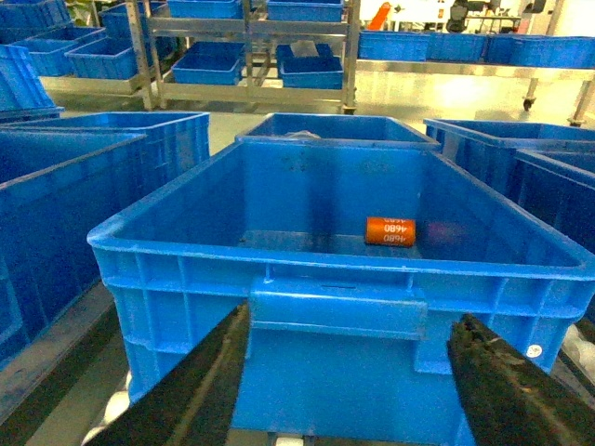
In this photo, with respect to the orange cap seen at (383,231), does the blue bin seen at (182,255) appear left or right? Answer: Left.
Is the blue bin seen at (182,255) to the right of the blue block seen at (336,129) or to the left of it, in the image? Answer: Left.
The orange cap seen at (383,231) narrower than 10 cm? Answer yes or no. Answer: Yes.
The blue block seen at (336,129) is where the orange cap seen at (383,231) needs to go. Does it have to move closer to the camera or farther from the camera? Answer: Farther.
